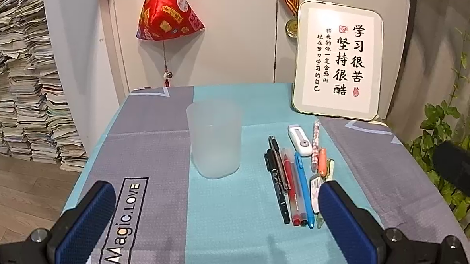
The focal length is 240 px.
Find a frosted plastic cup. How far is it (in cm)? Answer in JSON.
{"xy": [220, 134], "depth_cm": 30.9}
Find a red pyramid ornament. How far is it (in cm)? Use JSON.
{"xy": [167, 16], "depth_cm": 58.4}
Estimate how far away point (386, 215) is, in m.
0.256
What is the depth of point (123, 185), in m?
0.332
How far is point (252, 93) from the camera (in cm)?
57.3
